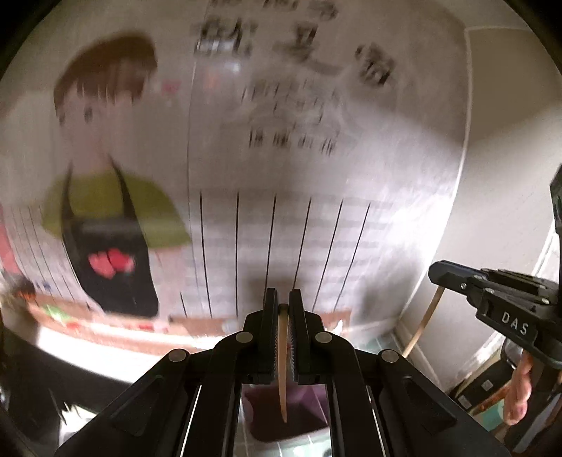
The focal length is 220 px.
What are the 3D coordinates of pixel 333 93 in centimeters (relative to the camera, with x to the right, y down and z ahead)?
(5.4, -15.3, 18.8)

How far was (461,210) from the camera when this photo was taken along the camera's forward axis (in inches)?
10.61

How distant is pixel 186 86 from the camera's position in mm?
159

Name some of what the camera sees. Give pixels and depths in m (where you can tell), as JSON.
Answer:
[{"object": "purple holder", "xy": [281, 415]}, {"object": "wooden chopstick", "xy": [282, 380]}, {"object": "cartoon sticker", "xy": [105, 211], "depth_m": 0.199}]

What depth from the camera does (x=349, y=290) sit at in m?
0.334

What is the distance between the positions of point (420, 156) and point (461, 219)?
5.58 inches

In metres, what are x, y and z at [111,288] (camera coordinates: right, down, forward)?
(-0.265, 0.078, 0.252)

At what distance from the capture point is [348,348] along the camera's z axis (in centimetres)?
7.0

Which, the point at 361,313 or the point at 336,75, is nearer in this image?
the point at 336,75

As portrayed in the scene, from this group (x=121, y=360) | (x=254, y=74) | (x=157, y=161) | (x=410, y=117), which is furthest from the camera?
(x=121, y=360)

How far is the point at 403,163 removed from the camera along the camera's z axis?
0.791ft

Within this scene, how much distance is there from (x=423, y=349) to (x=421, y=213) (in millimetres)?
278

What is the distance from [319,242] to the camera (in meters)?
0.277

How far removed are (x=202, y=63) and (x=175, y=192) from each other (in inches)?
5.59

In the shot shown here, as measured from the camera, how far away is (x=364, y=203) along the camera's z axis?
26.0cm

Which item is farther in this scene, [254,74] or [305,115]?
[305,115]

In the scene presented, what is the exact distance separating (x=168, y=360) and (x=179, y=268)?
21.8 cm

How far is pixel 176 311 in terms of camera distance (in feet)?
0.960
